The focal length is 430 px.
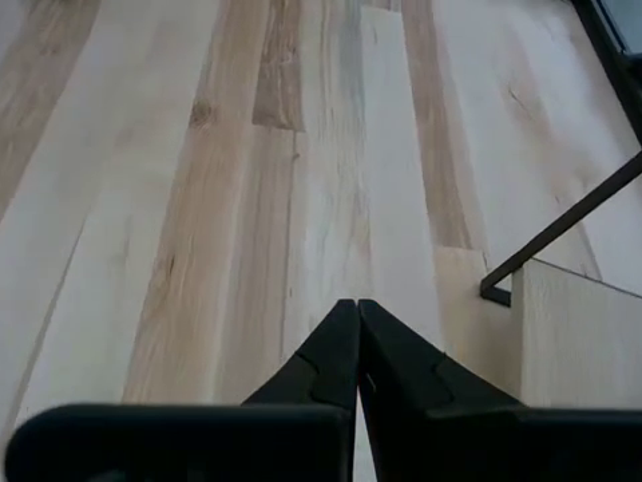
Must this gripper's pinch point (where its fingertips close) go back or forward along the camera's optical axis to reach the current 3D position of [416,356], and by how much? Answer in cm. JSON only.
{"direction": "back", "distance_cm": 3.5}

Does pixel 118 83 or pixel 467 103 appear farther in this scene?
pixel 467 103

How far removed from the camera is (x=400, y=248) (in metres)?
0.291

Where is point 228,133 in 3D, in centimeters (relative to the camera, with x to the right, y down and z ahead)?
(-6.6, -7.7, 31.0)

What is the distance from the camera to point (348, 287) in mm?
268

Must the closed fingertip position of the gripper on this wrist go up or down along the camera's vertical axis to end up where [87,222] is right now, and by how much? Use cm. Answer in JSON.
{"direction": "up", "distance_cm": 2.9}

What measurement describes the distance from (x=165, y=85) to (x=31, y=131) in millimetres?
95

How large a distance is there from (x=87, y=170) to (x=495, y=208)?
0.932ft

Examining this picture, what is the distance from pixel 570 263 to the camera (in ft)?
1.037

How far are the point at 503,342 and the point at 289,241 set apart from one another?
0.147 metres

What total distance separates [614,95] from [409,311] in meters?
0.355

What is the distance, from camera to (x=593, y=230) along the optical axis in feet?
1.109

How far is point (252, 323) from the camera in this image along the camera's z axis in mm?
244

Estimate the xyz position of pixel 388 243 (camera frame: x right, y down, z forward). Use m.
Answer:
(0.045, 0.001, 0.291)

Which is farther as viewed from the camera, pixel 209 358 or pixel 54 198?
pixel 54 198

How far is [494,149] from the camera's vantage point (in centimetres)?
36.2

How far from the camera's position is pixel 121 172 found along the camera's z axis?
0.901ft

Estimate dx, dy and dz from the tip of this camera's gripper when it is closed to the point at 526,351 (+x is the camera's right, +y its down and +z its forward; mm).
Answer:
(94, 37, 110)

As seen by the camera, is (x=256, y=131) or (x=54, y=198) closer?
(x=54, y=198)

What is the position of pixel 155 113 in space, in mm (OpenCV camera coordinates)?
(-116, -90, 305)

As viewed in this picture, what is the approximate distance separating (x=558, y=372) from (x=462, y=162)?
7.13 inches

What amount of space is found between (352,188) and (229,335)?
135 millimetres

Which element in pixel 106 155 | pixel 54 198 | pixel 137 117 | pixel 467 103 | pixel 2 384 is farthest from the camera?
pixel 467 103

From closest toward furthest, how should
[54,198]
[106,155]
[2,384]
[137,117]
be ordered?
[2,384]
[54,198]
[106,155]
[137,117]

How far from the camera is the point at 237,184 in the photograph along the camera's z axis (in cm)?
28.9

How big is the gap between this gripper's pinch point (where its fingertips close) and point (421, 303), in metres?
0.174

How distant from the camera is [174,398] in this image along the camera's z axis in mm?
215
